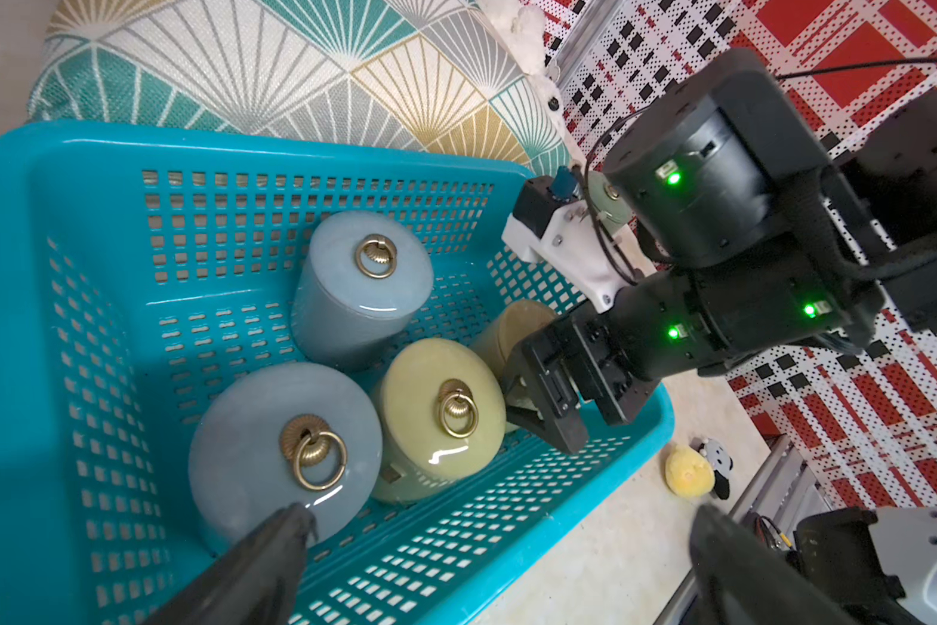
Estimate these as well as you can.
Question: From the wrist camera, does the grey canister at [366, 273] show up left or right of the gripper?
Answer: left

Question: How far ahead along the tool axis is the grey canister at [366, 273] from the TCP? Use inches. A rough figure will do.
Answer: 6 in

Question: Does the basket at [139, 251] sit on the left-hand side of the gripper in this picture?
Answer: yes

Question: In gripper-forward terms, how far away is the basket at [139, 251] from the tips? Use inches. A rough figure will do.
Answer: 6 in

